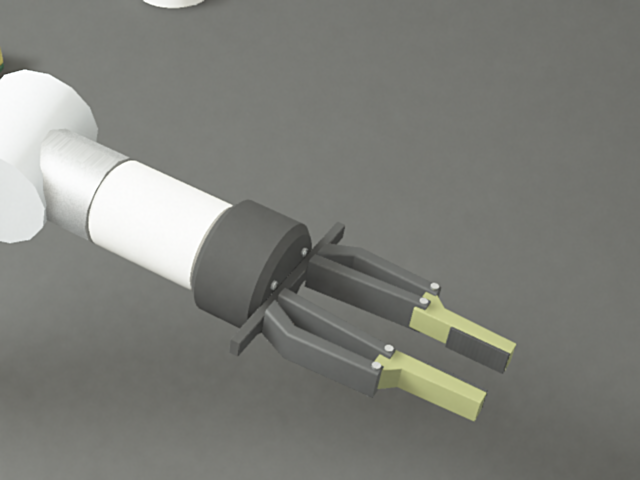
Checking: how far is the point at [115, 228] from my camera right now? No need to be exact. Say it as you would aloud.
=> Sixty-eight centimetres
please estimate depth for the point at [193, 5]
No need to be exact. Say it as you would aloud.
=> One hundred twenty-five centimetres
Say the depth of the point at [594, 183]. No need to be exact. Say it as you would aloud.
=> One hundred six centimetres
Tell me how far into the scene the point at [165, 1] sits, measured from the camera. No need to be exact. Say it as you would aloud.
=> One hundred twenty-three centimetres
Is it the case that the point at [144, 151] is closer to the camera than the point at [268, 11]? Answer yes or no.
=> Yes
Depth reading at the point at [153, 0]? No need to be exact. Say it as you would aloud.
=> One hundred twenty-four centimetres
